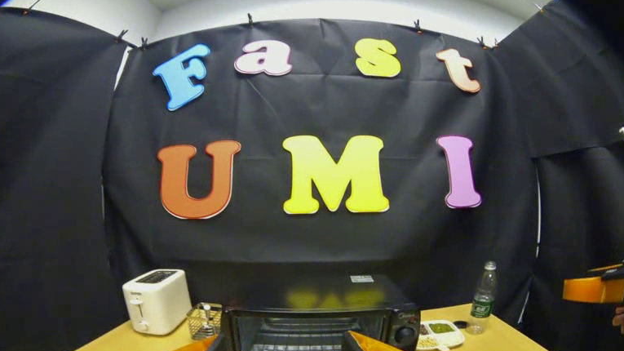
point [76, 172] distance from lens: 630 millimeters.
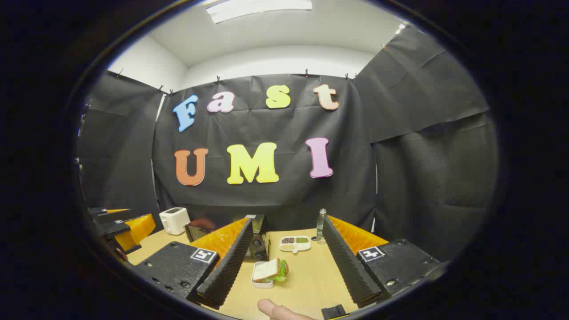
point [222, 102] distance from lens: 969 millimeters.
